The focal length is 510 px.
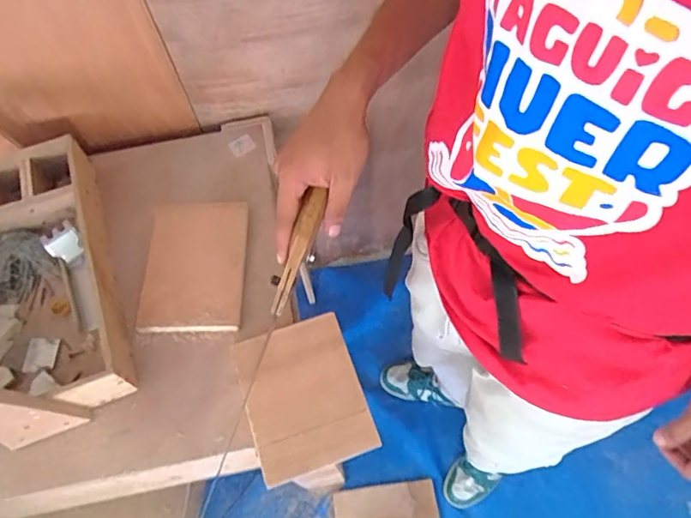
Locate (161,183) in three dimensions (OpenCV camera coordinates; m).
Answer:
(-0.346, -0.141, 0.959)

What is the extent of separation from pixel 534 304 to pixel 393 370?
0.986m

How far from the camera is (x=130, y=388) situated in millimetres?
774

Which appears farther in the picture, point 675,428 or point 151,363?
point 151,363

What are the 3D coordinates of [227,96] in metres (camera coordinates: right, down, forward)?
(-0.228, -0.315, 0.988)

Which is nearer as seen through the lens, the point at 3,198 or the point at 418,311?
the point at 418,311

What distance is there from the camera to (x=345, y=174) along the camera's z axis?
0.466 m

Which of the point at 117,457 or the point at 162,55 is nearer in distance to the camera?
the point at 117,457

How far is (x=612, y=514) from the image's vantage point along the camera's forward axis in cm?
130.5

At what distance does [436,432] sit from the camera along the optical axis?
4.529ft

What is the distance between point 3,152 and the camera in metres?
0.883

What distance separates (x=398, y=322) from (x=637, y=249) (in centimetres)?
121.1

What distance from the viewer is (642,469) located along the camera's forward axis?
53.03 inches

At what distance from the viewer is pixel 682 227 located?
0.297 m

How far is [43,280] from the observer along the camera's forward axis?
33.34 inches

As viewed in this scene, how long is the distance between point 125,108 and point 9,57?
0.191 meters

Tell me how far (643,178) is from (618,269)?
91 mm

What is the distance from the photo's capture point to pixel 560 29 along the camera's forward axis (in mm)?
248

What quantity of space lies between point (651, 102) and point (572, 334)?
1.006 feet

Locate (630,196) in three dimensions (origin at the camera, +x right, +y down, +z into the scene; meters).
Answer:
(0.173, -0.038, 0.309)

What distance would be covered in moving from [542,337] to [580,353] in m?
0.039

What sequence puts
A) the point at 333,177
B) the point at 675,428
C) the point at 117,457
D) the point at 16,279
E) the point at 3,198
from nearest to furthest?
the point at 333,177
the point at 675,428
the point at 117,457
the point at 16,279
the point at 3,198

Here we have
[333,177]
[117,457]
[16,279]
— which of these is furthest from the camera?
[16,279]
